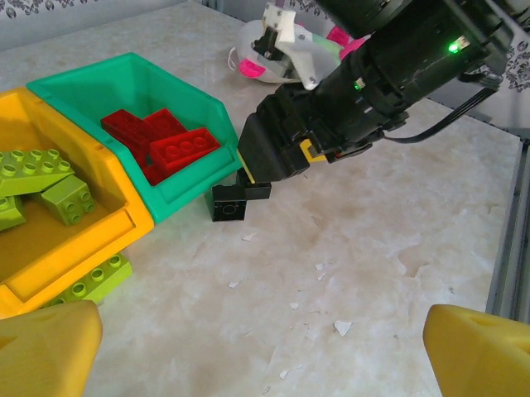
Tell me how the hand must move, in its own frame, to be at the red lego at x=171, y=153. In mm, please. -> left: 88, down: 26, forward: 237
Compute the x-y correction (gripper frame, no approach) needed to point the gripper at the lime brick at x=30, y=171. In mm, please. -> left: 187, down: 20
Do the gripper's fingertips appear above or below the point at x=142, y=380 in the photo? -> above
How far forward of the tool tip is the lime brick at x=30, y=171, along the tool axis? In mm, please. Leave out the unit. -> 173
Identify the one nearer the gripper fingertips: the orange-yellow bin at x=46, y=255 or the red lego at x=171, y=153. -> orange-yellow bin
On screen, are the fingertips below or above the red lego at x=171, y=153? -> below
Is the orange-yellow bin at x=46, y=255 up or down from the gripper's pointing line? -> down
